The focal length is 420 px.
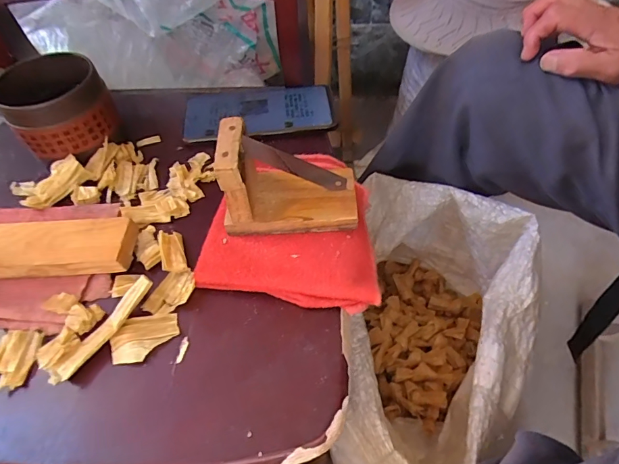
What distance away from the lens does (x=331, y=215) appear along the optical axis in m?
0.351

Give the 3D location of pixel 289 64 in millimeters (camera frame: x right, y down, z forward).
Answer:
(-25, -213, 532)

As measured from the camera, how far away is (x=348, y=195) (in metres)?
0.364

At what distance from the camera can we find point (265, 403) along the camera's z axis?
0.921 ft

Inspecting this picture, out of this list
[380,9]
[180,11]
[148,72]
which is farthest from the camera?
[380,9]

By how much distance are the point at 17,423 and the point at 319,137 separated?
34.7 cm

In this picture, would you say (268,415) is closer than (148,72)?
Yes

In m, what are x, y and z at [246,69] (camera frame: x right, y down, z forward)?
(-0.109, -0.283, 0.730)

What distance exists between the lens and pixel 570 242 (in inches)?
33.05

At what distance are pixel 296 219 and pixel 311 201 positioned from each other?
0.023 meters

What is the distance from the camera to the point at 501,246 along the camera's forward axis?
1.710 ft

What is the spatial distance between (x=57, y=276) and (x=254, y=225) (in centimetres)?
16.6

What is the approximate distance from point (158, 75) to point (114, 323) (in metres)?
0.453

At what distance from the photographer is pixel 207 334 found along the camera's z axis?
1.036 ft

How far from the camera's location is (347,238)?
0.359 m

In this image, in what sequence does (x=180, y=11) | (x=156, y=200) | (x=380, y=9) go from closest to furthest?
(x=156, y=200) → (x=180, y=11) → (x=380, y=9)

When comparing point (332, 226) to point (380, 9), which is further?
point (380, 9)

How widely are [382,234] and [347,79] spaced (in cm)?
49.7

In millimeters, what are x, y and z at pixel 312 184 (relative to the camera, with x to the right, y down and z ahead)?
(3, -41, 368)

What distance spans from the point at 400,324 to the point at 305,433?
39.2 cm

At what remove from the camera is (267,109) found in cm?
46.5

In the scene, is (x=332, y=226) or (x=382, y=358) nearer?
(x=332, y=226)

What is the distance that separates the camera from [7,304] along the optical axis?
33.6 centimetres
